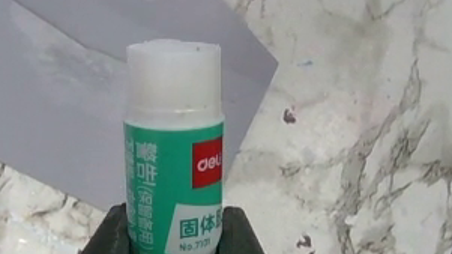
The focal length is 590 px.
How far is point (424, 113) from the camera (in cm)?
39.2
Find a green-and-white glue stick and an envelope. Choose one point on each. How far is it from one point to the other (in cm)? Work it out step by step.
Green-and-white glue stick: at (176, 120), depth: about 10.6 cm
Envelope: at (15, 12), depth: about 35.0 cm
Offset in the image plane: about 13.3 cm
Depth offset = 35.0 - 10.6 = 24.4 cm
Total distance = sqrt(offset in the image plane^2 + depth offset^2) = sqrt(13.3^2 + 24.4^2) = 27.8 cm
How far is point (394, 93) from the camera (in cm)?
39.0
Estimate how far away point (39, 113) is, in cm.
34.8
